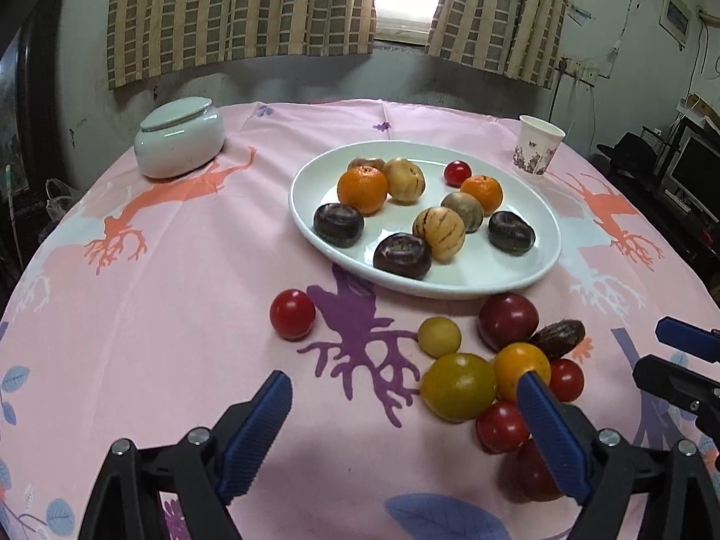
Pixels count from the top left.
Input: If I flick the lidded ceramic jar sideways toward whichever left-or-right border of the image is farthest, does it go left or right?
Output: Right
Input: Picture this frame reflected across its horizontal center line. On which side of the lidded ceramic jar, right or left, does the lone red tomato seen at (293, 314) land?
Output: Right
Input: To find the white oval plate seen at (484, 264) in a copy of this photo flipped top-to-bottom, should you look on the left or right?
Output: Right
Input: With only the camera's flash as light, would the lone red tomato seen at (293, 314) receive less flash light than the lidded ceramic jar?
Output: No
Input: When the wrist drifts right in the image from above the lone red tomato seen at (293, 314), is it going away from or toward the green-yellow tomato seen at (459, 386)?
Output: Toward
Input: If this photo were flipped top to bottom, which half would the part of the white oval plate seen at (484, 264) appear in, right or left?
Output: Right
